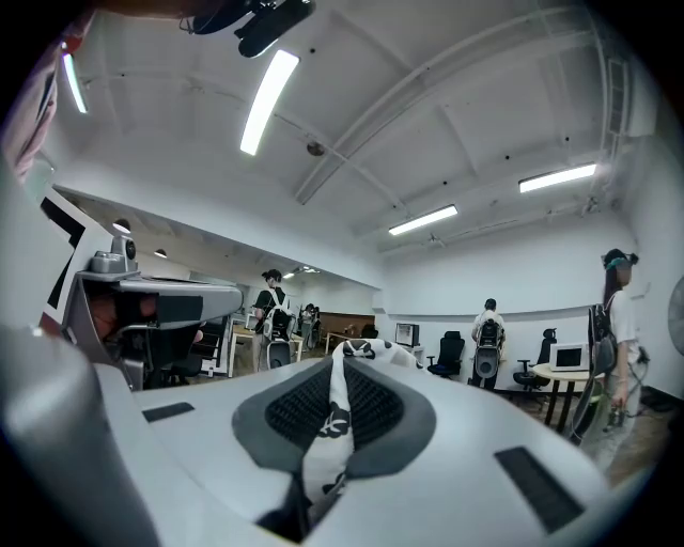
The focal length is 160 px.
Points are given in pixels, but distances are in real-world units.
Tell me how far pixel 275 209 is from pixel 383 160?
198.2 cm

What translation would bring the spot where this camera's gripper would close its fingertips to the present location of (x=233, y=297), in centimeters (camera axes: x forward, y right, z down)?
(3.0, -9.4, -3.3)

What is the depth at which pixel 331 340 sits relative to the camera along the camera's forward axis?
5526mm

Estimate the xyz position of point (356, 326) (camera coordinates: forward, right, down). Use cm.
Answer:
(480.1, 48.5, 151.9)

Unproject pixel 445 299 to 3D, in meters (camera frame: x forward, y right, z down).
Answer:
(2.942, 2.128, 0.467)

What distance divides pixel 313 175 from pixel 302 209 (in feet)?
2.734

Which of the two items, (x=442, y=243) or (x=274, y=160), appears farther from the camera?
(x=442, y=243)

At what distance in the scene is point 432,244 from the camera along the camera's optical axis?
3.351 metres

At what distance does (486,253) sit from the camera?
2411 mm

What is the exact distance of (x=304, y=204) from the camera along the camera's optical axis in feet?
9.897

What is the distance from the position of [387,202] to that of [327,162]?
1.299m

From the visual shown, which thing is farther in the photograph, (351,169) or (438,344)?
(438,344)

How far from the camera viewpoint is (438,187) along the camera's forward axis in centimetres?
219.6

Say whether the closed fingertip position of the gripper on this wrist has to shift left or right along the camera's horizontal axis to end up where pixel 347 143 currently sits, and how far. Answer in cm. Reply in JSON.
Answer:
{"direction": "right", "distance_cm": 10.6}

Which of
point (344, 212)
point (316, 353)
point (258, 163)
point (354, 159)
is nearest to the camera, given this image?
point (354, 159)

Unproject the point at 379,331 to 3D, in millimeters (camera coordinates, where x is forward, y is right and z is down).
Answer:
(4053, 1032, 1444)

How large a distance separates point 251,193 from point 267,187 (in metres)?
0.339

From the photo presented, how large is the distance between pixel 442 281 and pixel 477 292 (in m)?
0.727

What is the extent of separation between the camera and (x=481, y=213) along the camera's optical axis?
7.353 ft

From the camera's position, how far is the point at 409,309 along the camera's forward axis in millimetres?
3524

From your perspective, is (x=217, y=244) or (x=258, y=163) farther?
(x=217, y=244)

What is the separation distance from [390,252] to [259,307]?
11.176ft

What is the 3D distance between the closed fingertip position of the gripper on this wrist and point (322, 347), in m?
5.825

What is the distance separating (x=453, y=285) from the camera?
2853mm

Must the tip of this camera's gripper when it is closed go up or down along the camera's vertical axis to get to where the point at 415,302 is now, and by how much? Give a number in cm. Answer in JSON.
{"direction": "down", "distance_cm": 54.1}

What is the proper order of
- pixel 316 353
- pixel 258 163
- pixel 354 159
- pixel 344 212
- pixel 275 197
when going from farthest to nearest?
pixel 316 353, pixel 344 212, pixel 275 197, pixel 258 163, pixel 354 159

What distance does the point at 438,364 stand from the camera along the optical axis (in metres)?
2.572
